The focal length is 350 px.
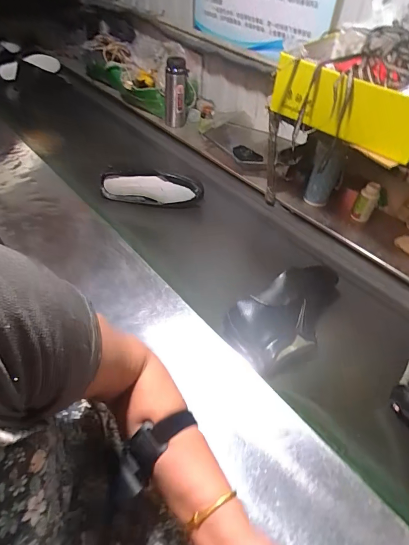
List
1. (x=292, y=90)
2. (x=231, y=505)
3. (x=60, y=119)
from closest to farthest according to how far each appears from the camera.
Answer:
1. (x=231, y=505)
2. (x=292, y=90)
3. (x=60, y=119)

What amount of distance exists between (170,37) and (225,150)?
0.495m

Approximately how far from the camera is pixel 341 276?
0.846 metres

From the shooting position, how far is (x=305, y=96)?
0.767 meters

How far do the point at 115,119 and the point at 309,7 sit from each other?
2.591 feet

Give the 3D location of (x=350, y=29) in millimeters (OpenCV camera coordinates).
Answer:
(337, -562, 806)

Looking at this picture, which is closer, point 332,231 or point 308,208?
point 332,231

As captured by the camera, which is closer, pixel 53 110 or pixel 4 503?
pixel 4 503

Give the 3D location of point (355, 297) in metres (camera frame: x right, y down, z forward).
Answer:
(0.353, 0.059, 0.816)

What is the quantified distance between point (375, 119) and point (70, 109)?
121.5 centimetres

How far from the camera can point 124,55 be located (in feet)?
4.590

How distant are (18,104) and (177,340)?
1.358 m

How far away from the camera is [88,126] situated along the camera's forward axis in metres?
1.422

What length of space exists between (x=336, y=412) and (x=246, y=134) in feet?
3.181

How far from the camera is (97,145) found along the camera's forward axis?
4.350ft

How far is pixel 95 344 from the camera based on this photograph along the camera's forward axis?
291 millimetres

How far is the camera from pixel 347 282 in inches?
33.20

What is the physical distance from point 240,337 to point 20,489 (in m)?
0.464

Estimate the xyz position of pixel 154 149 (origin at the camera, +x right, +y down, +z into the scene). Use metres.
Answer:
(-0.181, -0.444, 1.255)

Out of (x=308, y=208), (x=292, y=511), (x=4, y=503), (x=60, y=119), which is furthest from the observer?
(x=60, y=119)

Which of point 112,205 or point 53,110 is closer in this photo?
point 112,205

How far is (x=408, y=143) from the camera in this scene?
71.7 centimetres

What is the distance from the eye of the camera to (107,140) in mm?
1361
